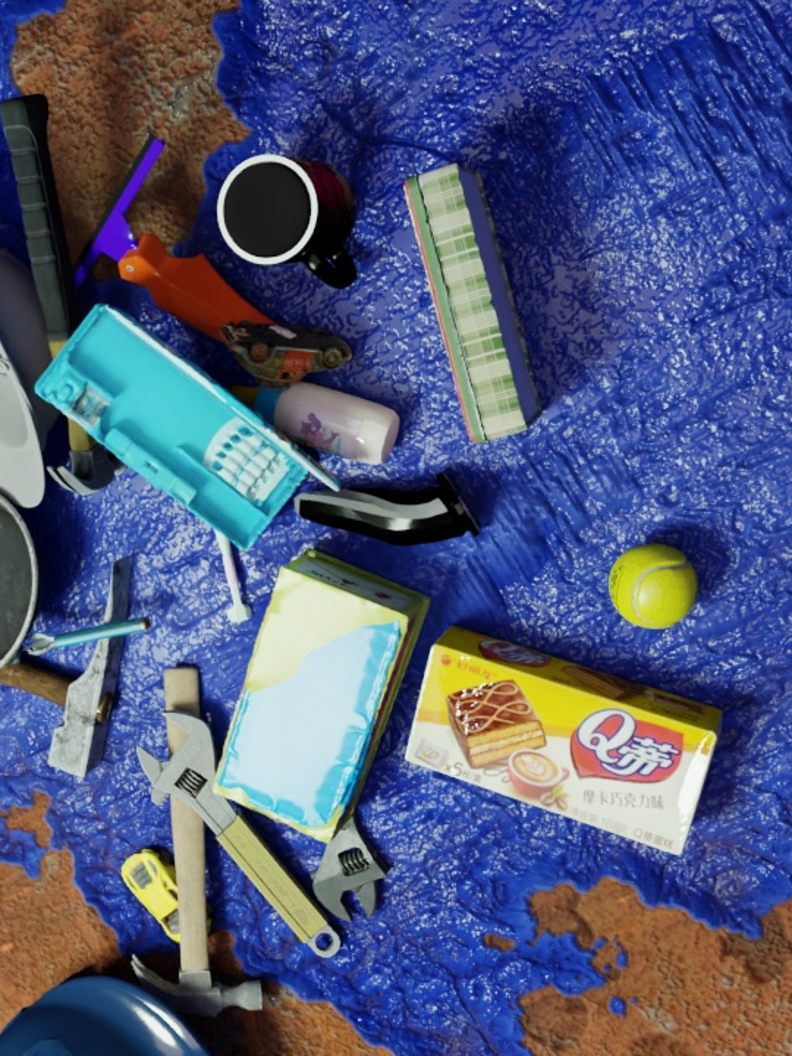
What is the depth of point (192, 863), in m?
1.235
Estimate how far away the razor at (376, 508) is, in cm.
111.9
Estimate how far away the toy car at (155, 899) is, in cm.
129.0
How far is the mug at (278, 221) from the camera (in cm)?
106.8
